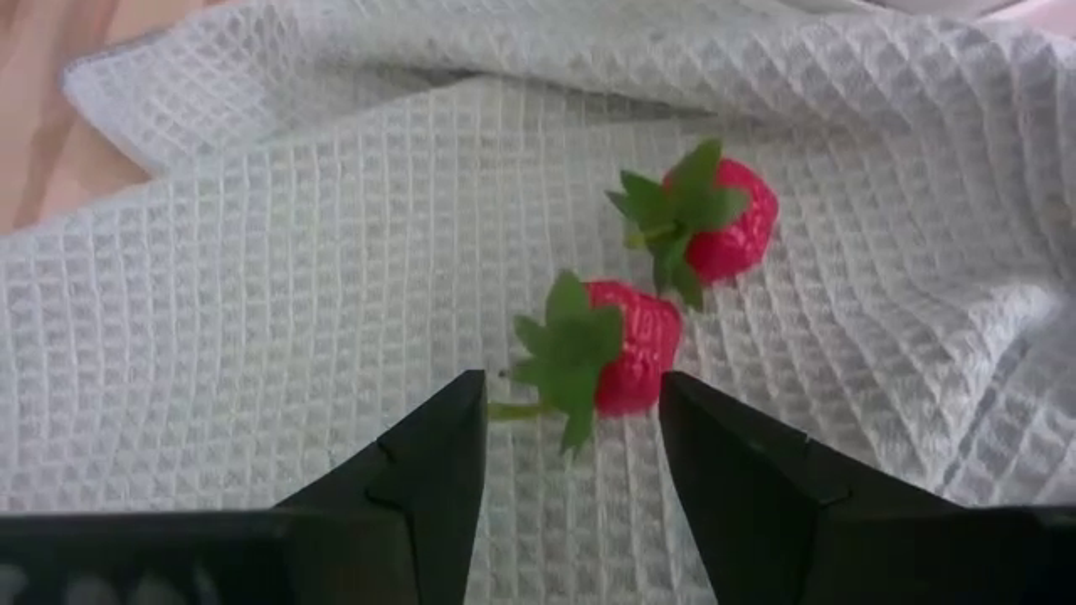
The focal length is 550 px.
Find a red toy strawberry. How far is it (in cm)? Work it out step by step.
Location: (703, 215)
Edge pixels: (649, 248), (750, 170)
Span in the image = √((750 - 649)² + (248 - 170)²) = 128 px
Actual span ≈ 3.1 cm
Distance from the camera = focal length × actual span / span in the image = 550 × 3.1 / 128 = 13.3 cm
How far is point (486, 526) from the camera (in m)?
0.130
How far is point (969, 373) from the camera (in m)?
0.111
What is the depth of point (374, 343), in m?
0.152
